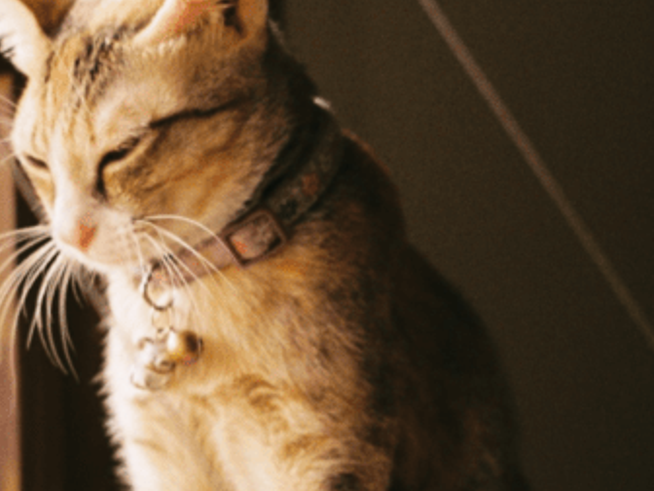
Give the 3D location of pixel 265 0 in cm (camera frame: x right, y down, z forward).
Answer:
(-3, -14, 81)

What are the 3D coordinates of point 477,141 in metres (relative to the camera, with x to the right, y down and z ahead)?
(0.16, -0.11, 1.52)

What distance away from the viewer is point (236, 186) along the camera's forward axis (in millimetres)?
808

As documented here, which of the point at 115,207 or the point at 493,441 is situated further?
the point at 493,441

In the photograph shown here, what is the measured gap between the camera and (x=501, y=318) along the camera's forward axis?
1.59 m

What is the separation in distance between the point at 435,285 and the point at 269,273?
16 cm

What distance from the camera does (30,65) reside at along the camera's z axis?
0.84 m

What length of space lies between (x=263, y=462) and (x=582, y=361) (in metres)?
0.86

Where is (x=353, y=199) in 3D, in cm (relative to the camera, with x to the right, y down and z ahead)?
(2, -3, 86)

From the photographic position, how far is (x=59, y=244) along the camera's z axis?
2.60ft

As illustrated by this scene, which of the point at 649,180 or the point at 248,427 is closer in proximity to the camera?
the point at 248,427

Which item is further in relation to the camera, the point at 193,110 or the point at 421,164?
the point at 421,164

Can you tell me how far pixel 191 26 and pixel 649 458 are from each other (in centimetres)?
100

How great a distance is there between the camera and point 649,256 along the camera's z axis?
5.22 feet

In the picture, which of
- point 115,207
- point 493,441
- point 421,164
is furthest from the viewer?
point 421,164

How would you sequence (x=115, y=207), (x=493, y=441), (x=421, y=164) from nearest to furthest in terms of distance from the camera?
1. (x=115, y=207)
2. (x=493, y=441)
3. (x=421, y=164)

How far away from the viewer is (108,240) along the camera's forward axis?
78 centimetres

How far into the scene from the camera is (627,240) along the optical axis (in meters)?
1.60

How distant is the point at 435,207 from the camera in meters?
1.51

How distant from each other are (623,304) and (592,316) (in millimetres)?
36

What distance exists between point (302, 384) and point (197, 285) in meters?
0.08

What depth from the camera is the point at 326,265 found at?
82 centimetres

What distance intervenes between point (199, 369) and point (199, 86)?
158 mm
